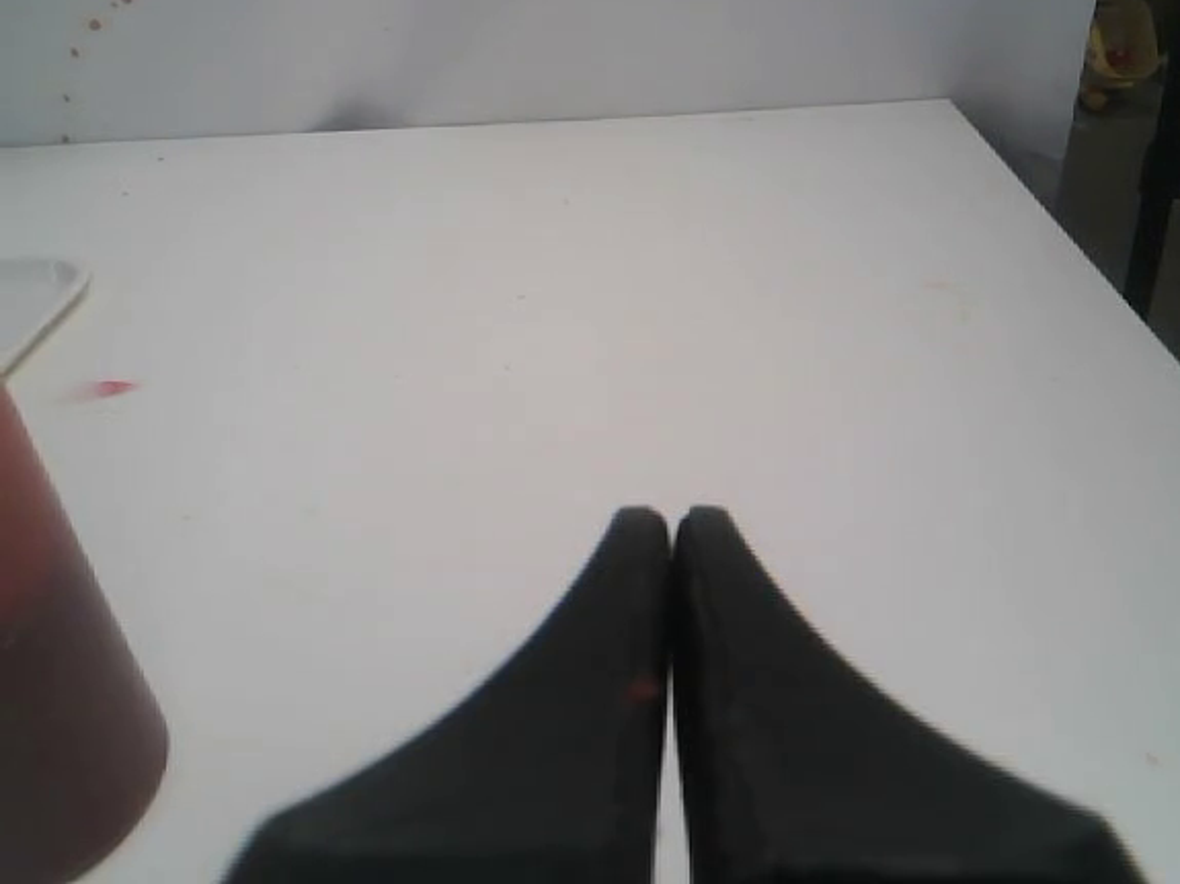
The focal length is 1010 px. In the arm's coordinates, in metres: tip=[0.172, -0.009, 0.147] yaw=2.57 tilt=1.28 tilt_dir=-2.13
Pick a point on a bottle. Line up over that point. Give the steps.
Bottle: at (52, 722)
Where the gripper would land: below the image
Error right in the image ≈ -0.152 m
Error up in the image ≈ 0.070 m
Image right, in the arm's axes = (cos(yaw), sin(yaw)) = (cos(2.57), sin(2.57)) = (-0.841, 0.541)
Image up, in the arm's axes = (-sin(yaw), cos(yaw)) = (-0.541, -0.841)
Move = error right * image right + error up * image up = -0.152 * (-0.841, 0.541) + 0.070 * (-0.541, -0.841) = (0.090, -0.141) m
Goal = tip + move = (0.172, -0.009) + (0.090, -0.141) = (0.262, -0.150) m
Length of the move = sqrt(0.090^2 + (-0.141)^2) = 0.167 m
Lined up to begin with (within 0.02 m)? 0.167 >= 0.02, so no
